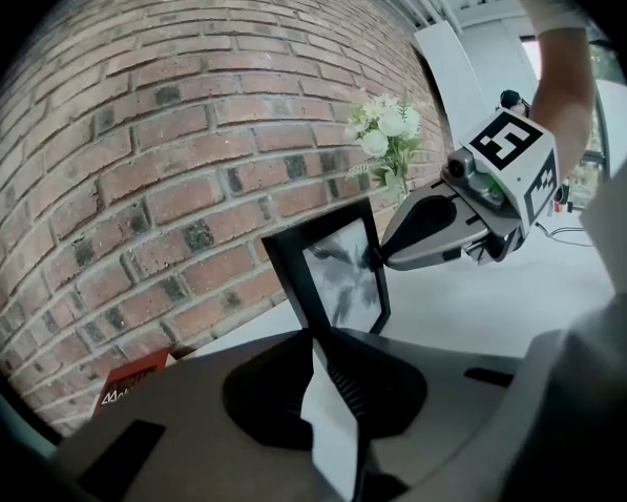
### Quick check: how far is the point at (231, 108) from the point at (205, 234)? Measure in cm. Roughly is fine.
I get 21 centimetres.

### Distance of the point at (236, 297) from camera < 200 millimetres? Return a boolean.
false

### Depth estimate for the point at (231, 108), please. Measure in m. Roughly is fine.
Around 0.19 metres.

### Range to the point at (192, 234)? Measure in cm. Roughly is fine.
20 centimetres, roughly.

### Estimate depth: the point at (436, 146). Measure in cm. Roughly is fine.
The camera is 65 centimetres from the point at (436, 146).

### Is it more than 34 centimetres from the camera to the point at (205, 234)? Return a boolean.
false

